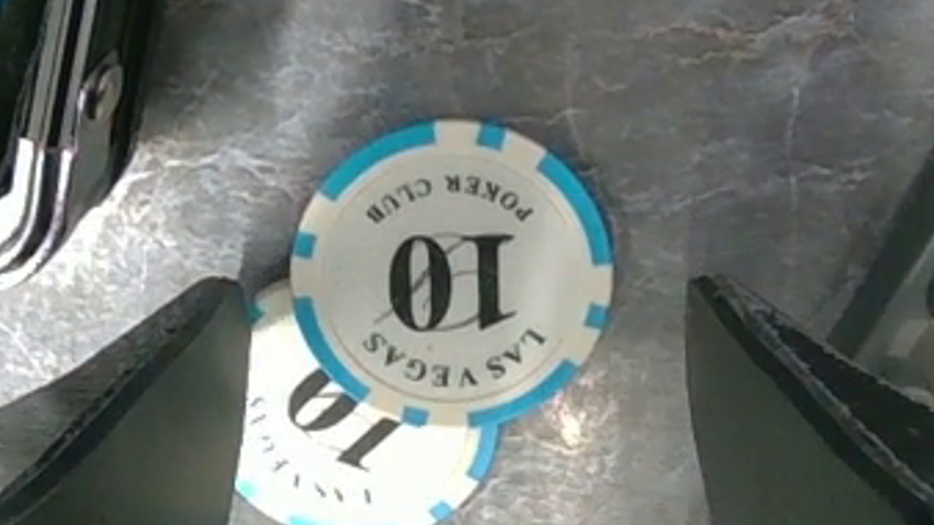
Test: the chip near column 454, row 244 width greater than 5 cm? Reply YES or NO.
NO.

